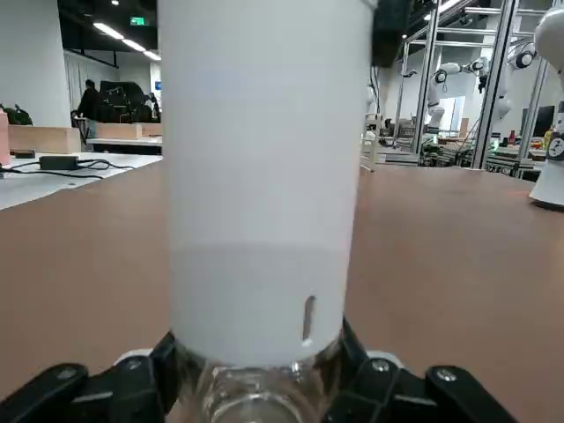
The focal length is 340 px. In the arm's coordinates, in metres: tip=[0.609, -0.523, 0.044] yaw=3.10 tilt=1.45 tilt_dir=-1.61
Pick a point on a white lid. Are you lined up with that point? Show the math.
White lid: pixel (263, 175)
Going straight down, the gripper lands at: (263, 414)
Error right in the picture: about 0.001 m
Error up in the picture: about -0.049 m (measured parallel to the ground, though from here the point appears above the landing spot)
Picture right, in the arm's axes = (cos(yaw), sin(yaw)) = (cos(3.10), sin(3.10)) = (-0.999, 0.042)
Picture up, in the arm's axes = (-sin(yaw), cos(yaw)) = (-0.042, -0.999)
Move = error right * picture right + error up * picture up = 0.001 * (-0.999, 0.042) + (-0.049) * (-0.042, -0.999) = (0.001, 0.049) m
Goal = tip + move = (0.609, -0.523) + (0.001, 0.049) = (0.610, -0.474) m
Length of the move = sqrt(0.001^2 + 0.049^2) = 0.049 m
Lined up (within 0.02 m)? 0.049 >= 0.02, so no
